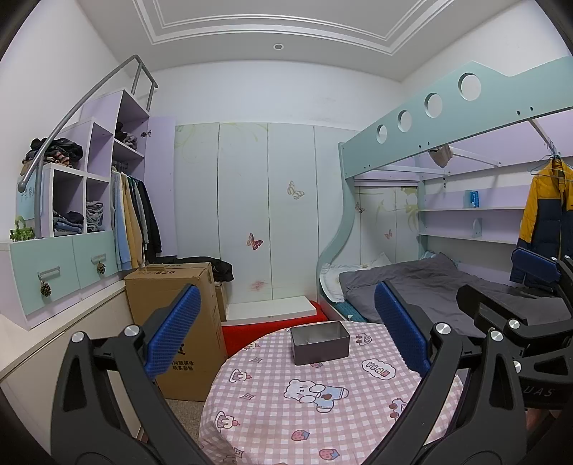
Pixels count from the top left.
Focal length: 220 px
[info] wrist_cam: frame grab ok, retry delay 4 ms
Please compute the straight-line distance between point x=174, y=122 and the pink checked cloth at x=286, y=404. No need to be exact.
The distance from point x=174, y=122 to the pink checked cloth at x=286, y=404 is 1.9 meters.

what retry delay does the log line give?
the log line gives a retry delay of 4 ms.

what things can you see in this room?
there's a cardboard box, a small open bin on a checked tablecloth, shelves with folded and hanging clothes, a bed with dark bedding, and a jacket hanging up.

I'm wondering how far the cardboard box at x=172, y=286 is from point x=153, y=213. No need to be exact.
The actual distance between point x=153, y=213 and the cardboard box at x=172, y=286 is close to 0.8 meters.

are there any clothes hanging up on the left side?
yes, several clothes are hanging next to the shelves on the left.

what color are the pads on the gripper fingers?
the pads on the gripper fingers are blue.

